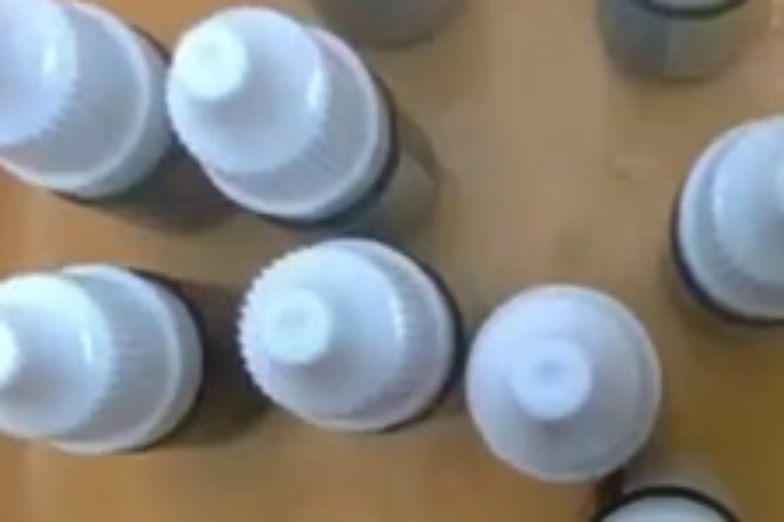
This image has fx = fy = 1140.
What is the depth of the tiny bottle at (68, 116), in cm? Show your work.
True span ~ 1.7 cm
Edges: (40, 188), (108, 15)
Span in the image = sqrt((108 - 40)**2 + (188 - 15)**2) = 186 px
Depth = focal length * true span / span in the image = 1140 * 1.7 / 186 = 10.4 cm
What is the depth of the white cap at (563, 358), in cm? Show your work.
True span ~ 1.6 cm
Edges: (563, 285), (563, 481)
Span in the image = 481 - 285 = 196 px
Depth = focal length * true span / span in the image = 1140 * 1.6 / 196 = 9.3 cm
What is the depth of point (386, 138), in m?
0.108
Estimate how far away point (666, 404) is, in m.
0.128
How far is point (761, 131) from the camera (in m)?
0.092
